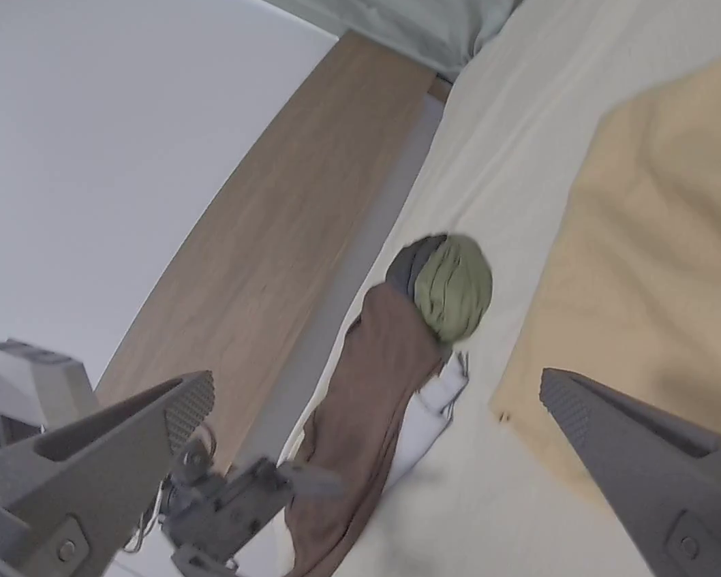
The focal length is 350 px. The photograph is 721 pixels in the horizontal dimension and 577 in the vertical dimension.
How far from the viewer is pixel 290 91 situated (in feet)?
3.51

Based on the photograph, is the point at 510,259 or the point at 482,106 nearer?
the point at 510,259

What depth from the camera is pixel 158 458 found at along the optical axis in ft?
0.25

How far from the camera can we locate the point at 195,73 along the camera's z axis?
1.00 meters

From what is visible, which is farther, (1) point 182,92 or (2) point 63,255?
(1) point 182,92

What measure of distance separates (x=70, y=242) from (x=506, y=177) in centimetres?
111.5

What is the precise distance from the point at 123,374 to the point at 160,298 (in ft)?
0.73

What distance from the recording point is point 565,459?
174 millimetres

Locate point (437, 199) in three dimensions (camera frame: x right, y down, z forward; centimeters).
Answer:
(15.4, -17.3, 67.8)

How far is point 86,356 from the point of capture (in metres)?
0.82

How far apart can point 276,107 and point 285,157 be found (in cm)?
22.3

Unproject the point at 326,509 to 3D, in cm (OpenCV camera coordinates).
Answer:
(-4.3, 28.0, 42.7)

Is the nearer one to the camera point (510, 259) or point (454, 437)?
point (454, 437)

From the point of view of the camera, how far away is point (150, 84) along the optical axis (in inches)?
37.78

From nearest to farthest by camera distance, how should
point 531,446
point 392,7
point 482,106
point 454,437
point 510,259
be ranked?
1. point 531,446
2. point 454,437
3. point 510,259
4. point 482,106
5. point 392,7

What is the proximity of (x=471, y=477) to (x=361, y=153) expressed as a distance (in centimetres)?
95.9

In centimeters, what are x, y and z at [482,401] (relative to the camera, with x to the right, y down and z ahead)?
(10.4, 10.2, 30.4)

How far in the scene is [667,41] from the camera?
195mm

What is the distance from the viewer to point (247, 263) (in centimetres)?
92.9

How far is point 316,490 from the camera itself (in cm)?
27.7

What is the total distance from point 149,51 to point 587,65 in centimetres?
136.4

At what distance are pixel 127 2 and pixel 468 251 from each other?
63.71 inches

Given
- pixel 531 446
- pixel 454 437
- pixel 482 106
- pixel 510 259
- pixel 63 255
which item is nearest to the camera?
pixel 531 446
